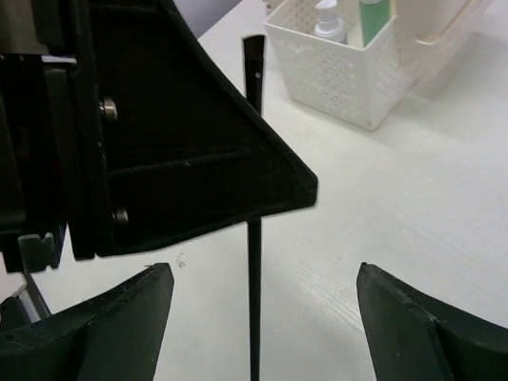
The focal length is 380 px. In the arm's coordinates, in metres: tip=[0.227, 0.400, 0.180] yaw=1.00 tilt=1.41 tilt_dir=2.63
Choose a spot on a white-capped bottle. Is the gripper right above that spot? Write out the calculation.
White-capped bottle: at (326, 16)
Going straight down, the gripper lands at: (333, 357)
Gap right in the picture ≈ 0.036 m
Gap up in the picture ≈ 0.273 m
Picture right, in the arm's axes = (cos(yaw), sin(yaw)) = (cos(1.00), sin(1.00)) = (0.540, 0.841)
Picture up, in the arm's axes = (-sin(yaw), cos(yaw)) = (-0.841, 0.540)
Move = gap right × picture right + gap up × picture up = 0.036 × (0.540, 0.841) + 0.273 × (-0.841, 0.540) = (-0.210, 0.178) m
Target = tip + move = (0.227, 0.400) + (-0.210, 0.178) = (0.017, 0.578) m
Distance to move = √((-0.210)² + 0.178²) = 0.275 m
Lined up (within 0.02 m)? 0.275 ≥ 0.02, so no
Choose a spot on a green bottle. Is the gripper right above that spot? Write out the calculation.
Green bottle: at (373, 10)
Going straight down, the gripper lands at: (333, 357)
Gap right in the picture ≈ 0.081 m
Gap up in the picture ≈ 0.315 m
Picture right, in the arm's axes = (cos(yaw), sin(yaw)) = (cos(1.00), sin(1.00)) = (0.540, 0.841)
Picture up, in the arm's axes = (-sin(yaw), cos(yaw)) = (-0.841, 0.540)
Move = gap right × picture right + gap up × picture up = 0.081 × (0.540, 0.841) + 0.315 × (-0.841, 0.540) = (-0.221, 0.238) m
Target = tip + move = (0.227, 0.400) + (-0.221, 0.238) = (0.006, 0.638) m
Distance to move = √((-0.221)² + 0.238²) = 0.325 m
Lined up (within 0.02 m)? 0.325 ≥ 0.02, so no
